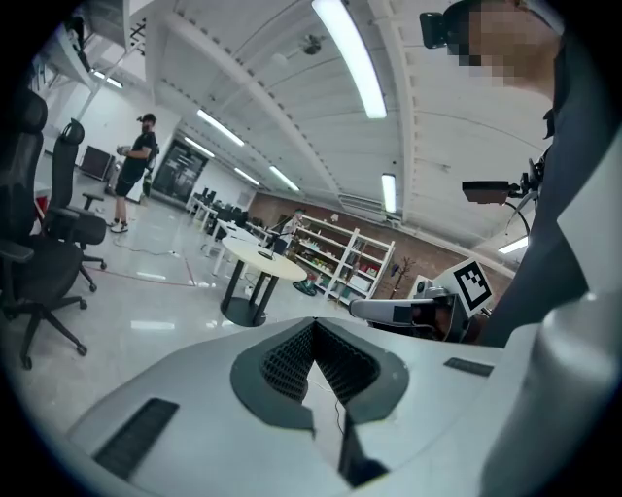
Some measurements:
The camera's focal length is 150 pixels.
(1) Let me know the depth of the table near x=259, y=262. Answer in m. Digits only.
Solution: 1.206
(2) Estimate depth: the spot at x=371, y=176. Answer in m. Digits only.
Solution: 2.712
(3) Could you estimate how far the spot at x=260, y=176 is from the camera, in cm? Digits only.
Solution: 551.0
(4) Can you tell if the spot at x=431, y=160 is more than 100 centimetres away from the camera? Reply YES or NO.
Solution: YES.
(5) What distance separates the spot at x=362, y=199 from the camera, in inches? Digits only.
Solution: 141.7
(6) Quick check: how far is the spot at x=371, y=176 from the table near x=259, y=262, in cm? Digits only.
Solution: 276.6
